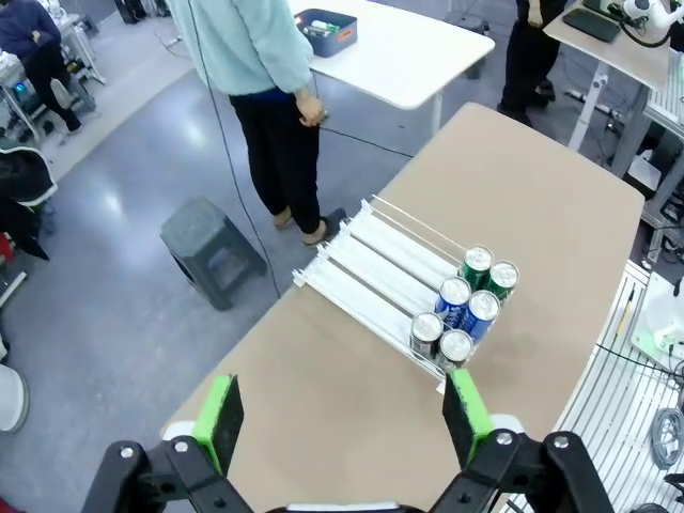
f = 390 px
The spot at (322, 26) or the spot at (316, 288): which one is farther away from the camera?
the spot at (322, 26)

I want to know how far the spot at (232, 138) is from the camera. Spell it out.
two hundred forty-one centimetres

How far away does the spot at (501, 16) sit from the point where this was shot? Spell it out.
three hundred seven centimetres

